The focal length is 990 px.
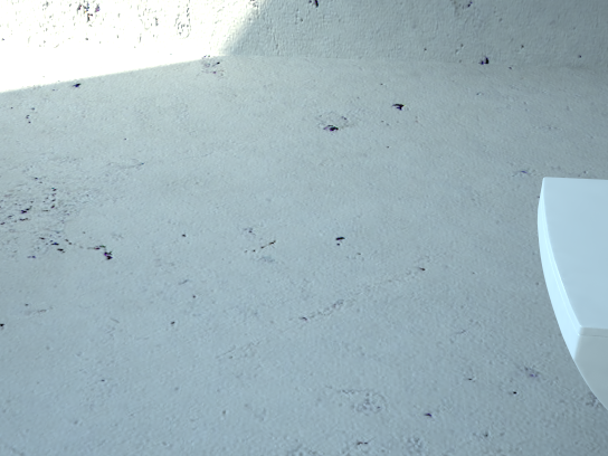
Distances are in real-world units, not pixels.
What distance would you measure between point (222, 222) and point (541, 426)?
0.70 metres

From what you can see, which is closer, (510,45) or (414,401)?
(414,401)

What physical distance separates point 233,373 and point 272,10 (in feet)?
3.66

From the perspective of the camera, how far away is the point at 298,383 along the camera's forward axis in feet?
4.97

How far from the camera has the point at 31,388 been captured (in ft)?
4.91

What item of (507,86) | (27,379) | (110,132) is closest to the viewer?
(27,379)

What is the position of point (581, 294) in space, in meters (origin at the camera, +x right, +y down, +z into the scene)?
(0.29, 0.07, 1.07)

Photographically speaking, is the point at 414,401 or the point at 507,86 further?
the point at 507,86

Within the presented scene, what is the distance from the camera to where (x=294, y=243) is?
1806mm

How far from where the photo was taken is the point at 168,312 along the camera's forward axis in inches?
64.8

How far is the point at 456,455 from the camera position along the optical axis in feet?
4.62

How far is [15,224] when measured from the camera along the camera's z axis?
184 cm

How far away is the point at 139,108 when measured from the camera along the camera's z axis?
221 cm

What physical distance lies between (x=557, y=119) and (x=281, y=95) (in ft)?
2.02

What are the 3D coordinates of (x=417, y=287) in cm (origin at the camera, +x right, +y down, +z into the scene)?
(19, 10, 171)

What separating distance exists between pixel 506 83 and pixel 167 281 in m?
1.03

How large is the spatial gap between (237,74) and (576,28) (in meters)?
0.80

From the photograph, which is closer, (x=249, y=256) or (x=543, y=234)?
(x=543, y=234)

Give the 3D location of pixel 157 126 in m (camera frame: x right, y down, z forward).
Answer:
(-0.32, -0.22, 2.14)

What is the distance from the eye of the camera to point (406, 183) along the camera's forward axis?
1970 mm

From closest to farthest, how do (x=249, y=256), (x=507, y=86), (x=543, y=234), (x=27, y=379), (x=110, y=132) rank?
(x=543, y=234) < (x=27, y=379) < (x=249, y=256) < (x=110, y=132) < (x=507, y=86)

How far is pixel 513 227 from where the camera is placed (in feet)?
6.09

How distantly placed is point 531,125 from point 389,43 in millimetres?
428
